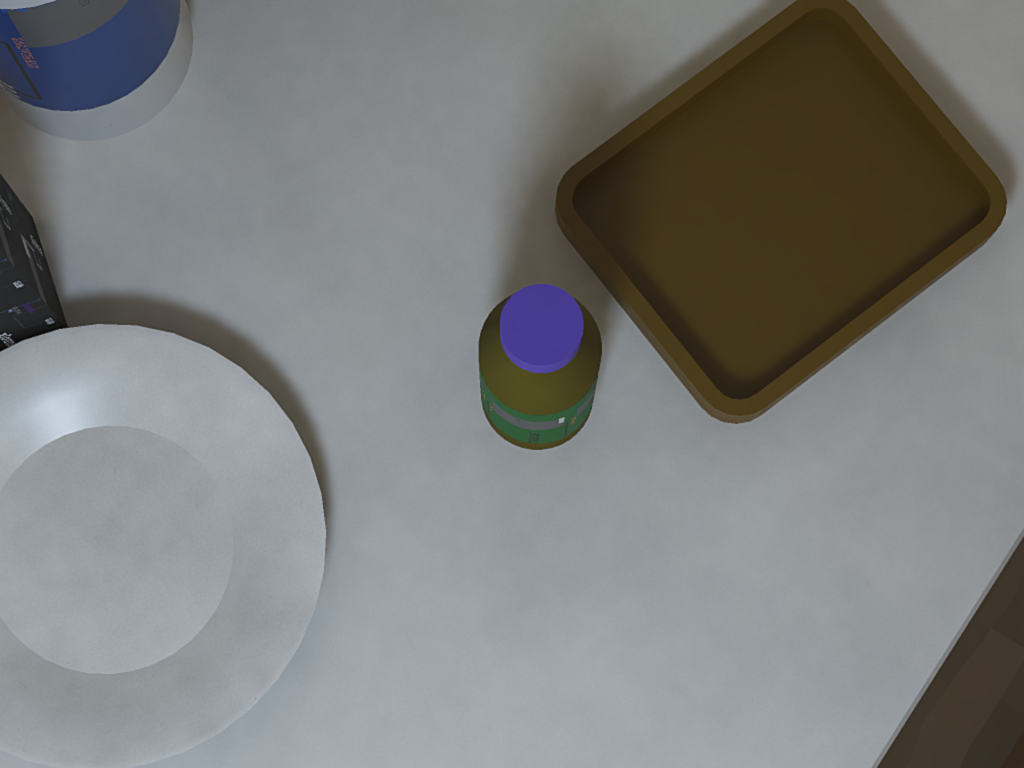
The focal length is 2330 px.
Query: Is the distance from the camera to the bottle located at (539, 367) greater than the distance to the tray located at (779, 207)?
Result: No.
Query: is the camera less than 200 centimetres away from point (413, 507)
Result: Yes.
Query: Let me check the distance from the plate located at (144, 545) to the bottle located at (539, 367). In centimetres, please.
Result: 20.4 centimetres.
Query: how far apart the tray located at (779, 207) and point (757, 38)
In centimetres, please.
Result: 7.1 centimetres.
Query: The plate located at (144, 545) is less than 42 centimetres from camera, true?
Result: No.
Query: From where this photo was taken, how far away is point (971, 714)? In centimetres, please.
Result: 162.2 centimetres.
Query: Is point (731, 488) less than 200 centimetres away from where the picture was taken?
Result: Yes.
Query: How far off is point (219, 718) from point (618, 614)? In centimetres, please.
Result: 16.4 centimetres.
